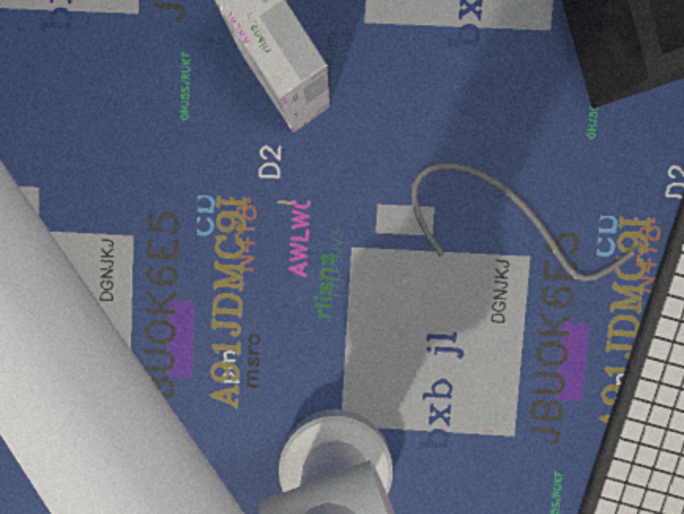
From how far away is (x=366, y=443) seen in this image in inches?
25.22

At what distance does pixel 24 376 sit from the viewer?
0.261m

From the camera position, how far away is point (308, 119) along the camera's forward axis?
2.150ft

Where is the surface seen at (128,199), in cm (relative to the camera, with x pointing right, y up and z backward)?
(-19.5, 5.1, -67.2)

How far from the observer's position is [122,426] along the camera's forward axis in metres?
0.260

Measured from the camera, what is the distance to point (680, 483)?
2.168ft

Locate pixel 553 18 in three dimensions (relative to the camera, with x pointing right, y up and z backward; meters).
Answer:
(0.181, 0.203, -0.672)

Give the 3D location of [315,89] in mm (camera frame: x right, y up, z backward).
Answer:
(-20, 123, -564)

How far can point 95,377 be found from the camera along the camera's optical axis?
10.48 inches

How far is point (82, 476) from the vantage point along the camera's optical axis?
0.828 ft

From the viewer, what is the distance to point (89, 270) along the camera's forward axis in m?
0.672

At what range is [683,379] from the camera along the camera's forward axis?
663mm
